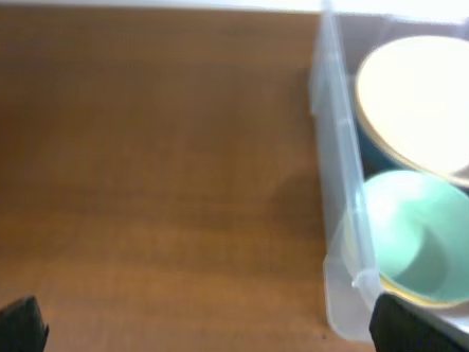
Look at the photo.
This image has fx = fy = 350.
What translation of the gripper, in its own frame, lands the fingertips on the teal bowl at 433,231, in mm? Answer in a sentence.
In the end effector's own frame, reaching the teal bowl at 433,231 takes a move of 220 mm right, 112 mm down and 216 mm forward.
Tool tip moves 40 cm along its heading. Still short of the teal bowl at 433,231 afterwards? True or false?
False.
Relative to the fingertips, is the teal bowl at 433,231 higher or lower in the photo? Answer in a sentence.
In the photo, the teal bowl at 433,231 appears higher than the fingertips.
